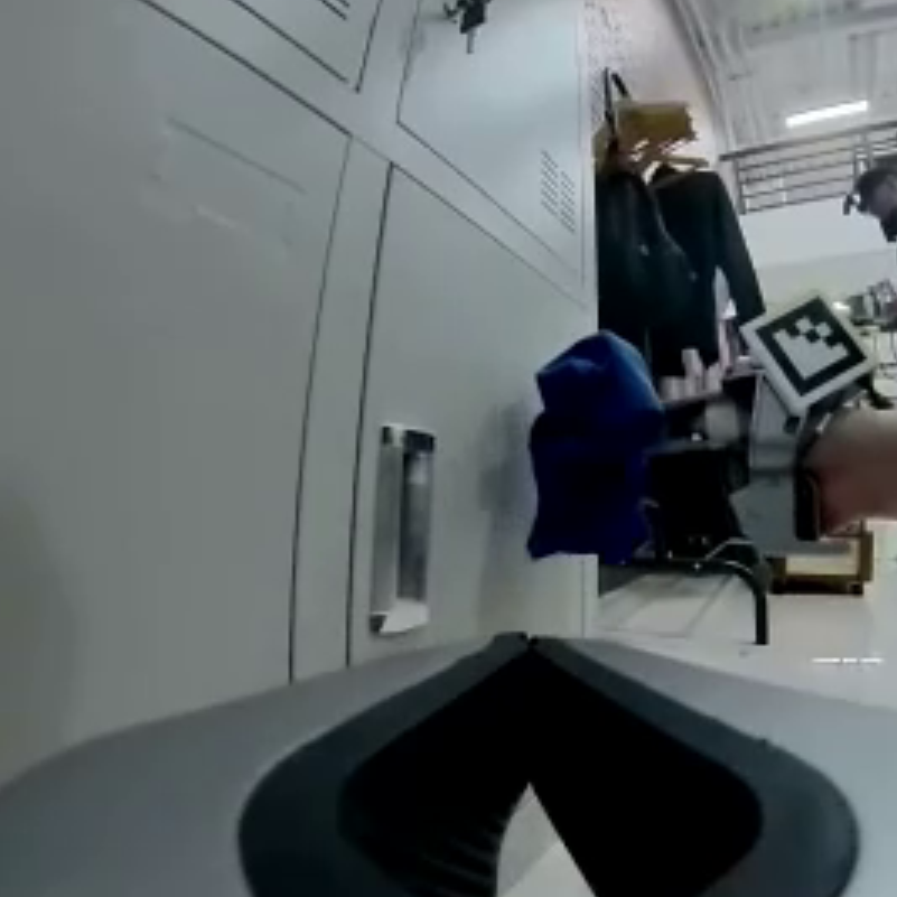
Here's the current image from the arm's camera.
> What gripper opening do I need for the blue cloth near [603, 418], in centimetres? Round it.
7cm
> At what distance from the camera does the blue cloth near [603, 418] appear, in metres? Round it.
0.31m
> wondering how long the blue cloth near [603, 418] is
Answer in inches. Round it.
6in
